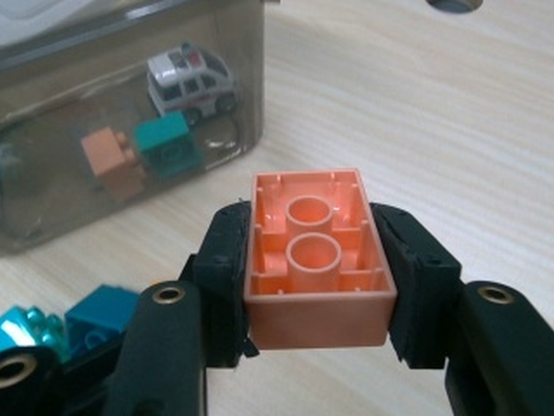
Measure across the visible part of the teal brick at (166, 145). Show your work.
True size: about 3.1 cm
Endpoints: (139, 156), (192, 135)
Size in pixels = sqrt((192 - 139)^2 + (156 - 135)^2) = 57 px
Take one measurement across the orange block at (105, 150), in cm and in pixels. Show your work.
True size: about 2.1 cm
Endpoints: (88, 159), (125, 140)
Size in pixels = sqrt((125 - 88)^2 + (159 - 140)^2) = 42 px
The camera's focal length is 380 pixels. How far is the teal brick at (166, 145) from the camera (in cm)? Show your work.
Depth = focal length * true size / size in pixels = 380 * 3.1 / 57 = 20.7 cm
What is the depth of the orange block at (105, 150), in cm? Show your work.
Depth = focal length * true size / size in pixels = 380 * 2.1 / 42 = 19.0 cm
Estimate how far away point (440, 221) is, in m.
0.227
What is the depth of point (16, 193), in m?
0.184
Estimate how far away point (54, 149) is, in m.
0.171
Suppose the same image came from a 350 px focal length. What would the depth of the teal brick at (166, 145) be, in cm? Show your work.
Depth = focal length * true size / size in pixels = 350 * 3.1 / 57 = 19.0 cm
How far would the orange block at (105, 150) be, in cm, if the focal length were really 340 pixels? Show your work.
Depth = focal length * true size / size in pixels = 340 * 2.1 / 42 = 17.0 cm
